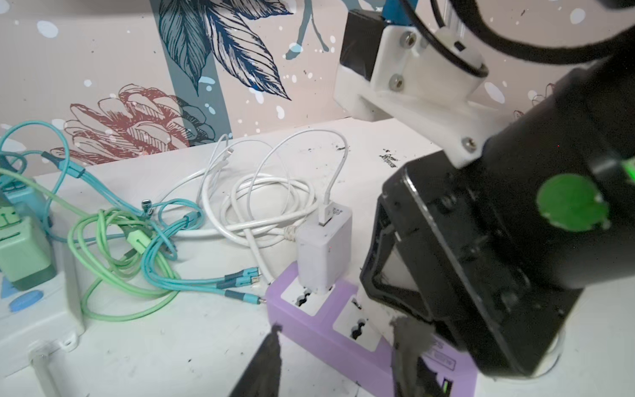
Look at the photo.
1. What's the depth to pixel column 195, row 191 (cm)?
44 centimeters
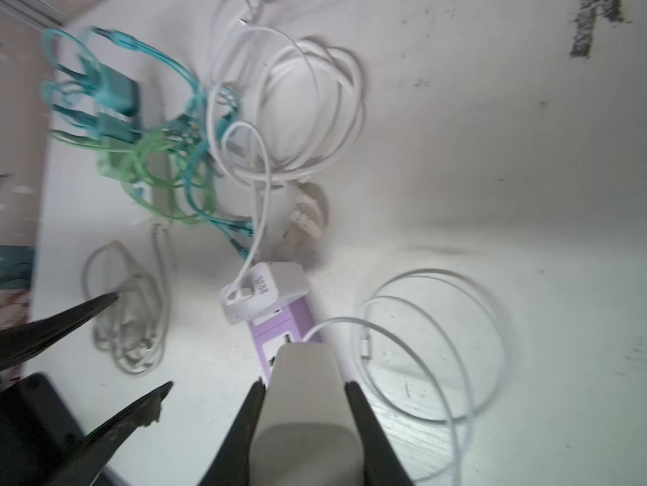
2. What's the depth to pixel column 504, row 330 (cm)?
20 centimeters
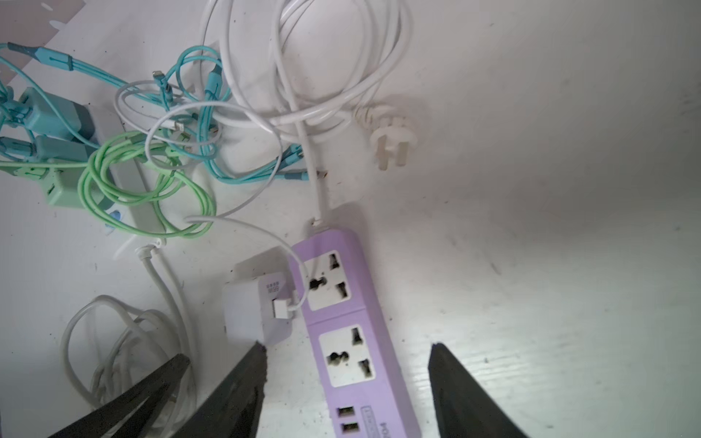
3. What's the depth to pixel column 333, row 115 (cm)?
20 centimeters
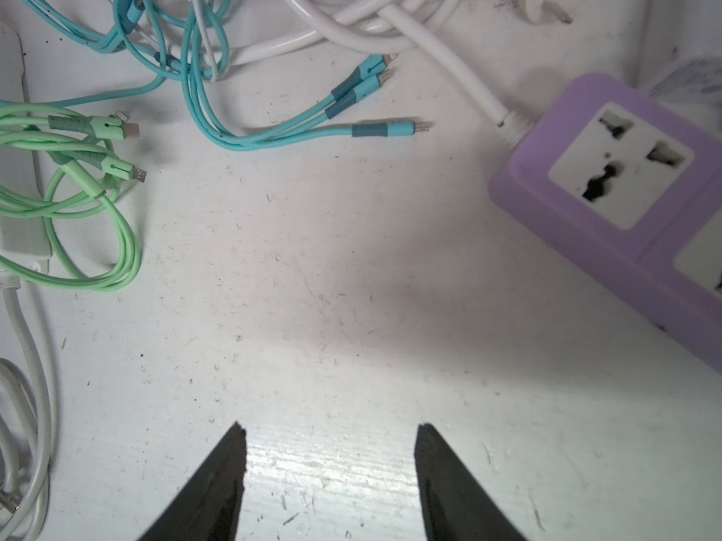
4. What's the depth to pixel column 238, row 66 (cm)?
18 centimeters
